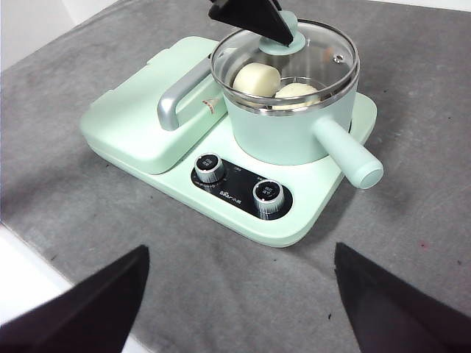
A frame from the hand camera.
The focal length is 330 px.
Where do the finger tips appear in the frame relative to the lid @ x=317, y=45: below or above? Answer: below
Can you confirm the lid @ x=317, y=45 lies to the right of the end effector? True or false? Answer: true
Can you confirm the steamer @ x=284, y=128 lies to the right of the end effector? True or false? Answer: true
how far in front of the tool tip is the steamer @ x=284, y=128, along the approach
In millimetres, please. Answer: 239 mm
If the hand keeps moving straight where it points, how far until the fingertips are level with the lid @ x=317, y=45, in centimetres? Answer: 31.3 cm
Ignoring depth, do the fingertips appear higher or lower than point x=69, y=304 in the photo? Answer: higher
